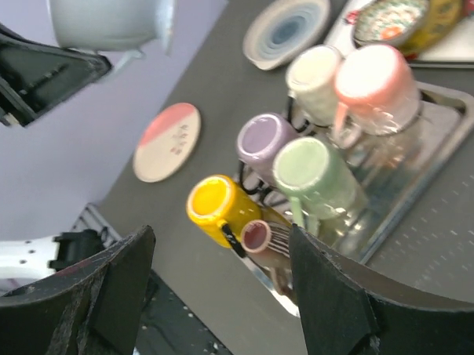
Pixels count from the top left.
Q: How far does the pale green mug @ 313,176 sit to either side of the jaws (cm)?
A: Best guess: 10.2 cm right.
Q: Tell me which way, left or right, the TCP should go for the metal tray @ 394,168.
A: That's right.
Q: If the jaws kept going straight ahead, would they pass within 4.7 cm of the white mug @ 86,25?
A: nope
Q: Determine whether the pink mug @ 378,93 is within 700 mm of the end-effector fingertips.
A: yep
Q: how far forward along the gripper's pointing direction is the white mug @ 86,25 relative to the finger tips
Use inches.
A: Approximately 7.0 in.
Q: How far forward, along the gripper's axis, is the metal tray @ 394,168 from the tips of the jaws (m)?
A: Close to 0.196 m.
